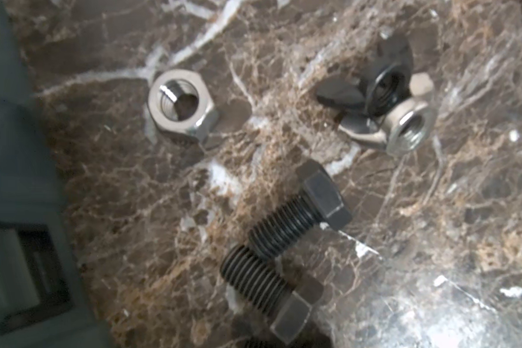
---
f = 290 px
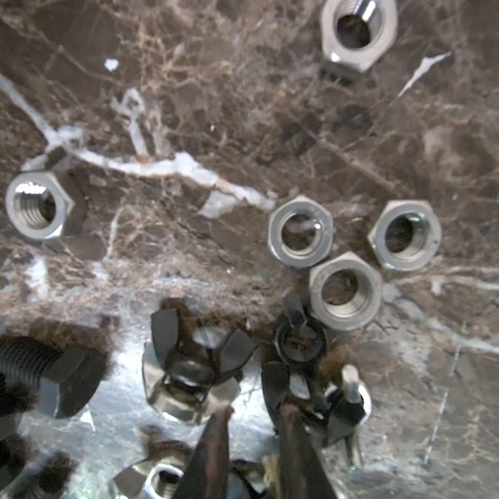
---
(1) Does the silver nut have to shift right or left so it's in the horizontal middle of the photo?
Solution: Left
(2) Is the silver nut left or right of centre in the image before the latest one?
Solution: Left
